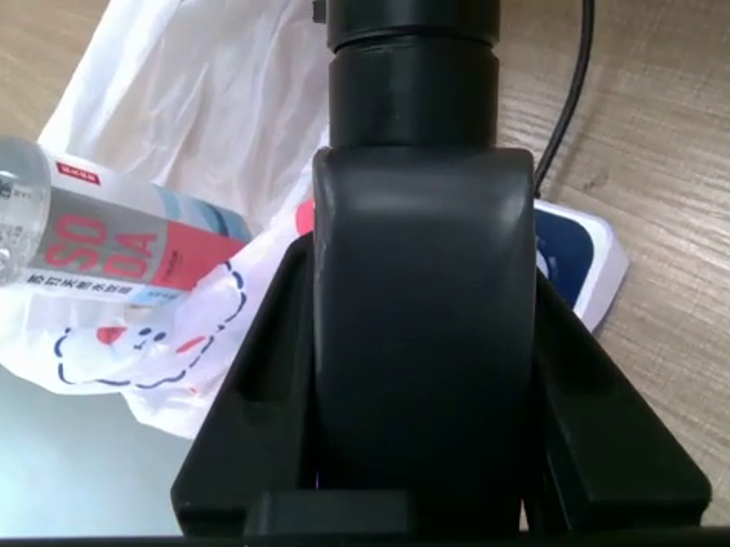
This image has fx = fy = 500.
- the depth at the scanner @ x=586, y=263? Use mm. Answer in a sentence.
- The depth is 163 mm.
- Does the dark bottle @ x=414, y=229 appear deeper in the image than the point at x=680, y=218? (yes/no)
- no
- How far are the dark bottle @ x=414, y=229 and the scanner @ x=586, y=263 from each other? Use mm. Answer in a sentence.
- It comes to 104 mm.
